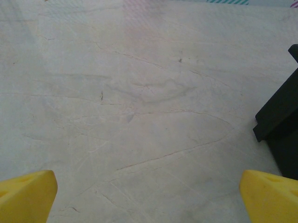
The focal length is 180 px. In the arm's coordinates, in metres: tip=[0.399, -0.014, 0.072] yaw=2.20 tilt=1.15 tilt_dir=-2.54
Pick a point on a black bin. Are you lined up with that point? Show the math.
Black bin: at (279, 116)
Spot straight below the gripper: (142, 206)
Error right in the image ≈ 0.110 m
Error up in the image ≈ 0.060 m
Image right, in the arm's axes = (cos(yaw), sin(yaw)) = (cos(2.20), sin(2.20)) = (-0.589, 0.808)
Image up, in the arm's axes = (-sin(yaw), cos(yaw)) = (-0.808, -0.589)
Move = error right · image right + error up · image up = 0.110 · (-0.589, 0.808) + 0.060 · (-0.808, -0.589) = (-0.113, 0.054) m
Target = tip + move = (0.399, -0.014) + (-0.113, 0.054) = (0.286, 0.040) m
Length of the move = √((-0.113)² + 0.054²) = 0.125 m
Lined up (within 0.02 m)? 0.125 ≥ 0.02, so no
